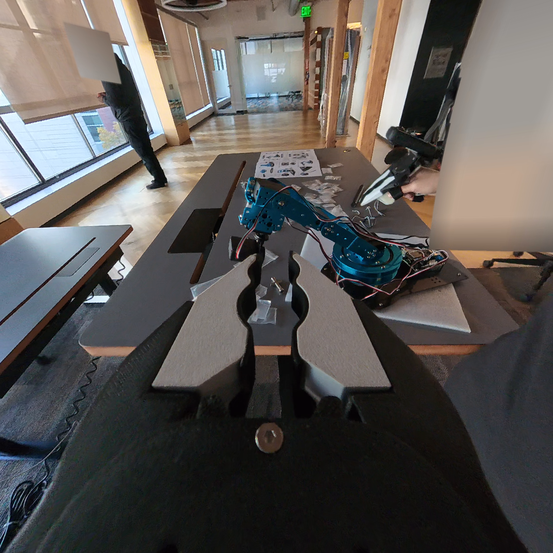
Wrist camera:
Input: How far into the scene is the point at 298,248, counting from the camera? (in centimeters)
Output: 58.3 centimeters
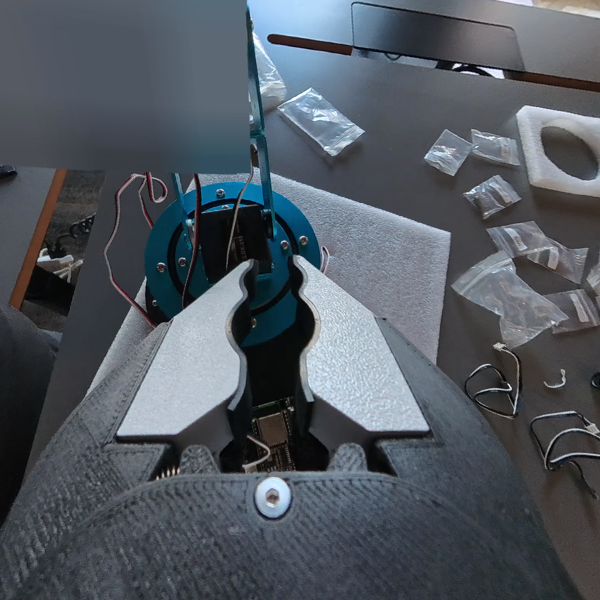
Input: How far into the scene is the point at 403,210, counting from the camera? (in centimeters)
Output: 34.0 centimeters
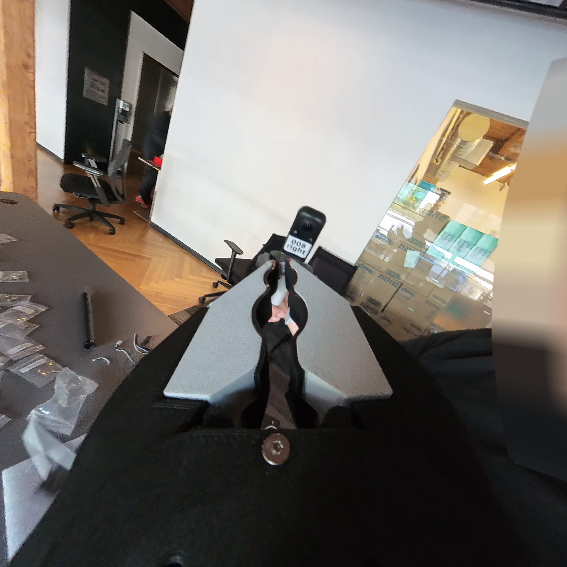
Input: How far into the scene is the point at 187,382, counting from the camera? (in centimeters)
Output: 6.8 centimeters
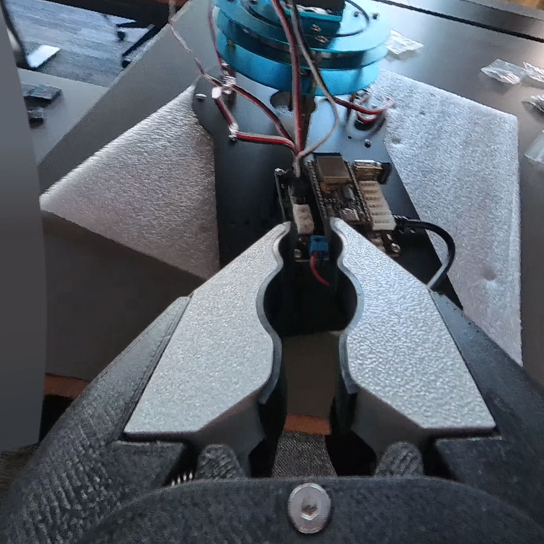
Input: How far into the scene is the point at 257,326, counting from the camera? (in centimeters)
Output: 8.7 centimeters
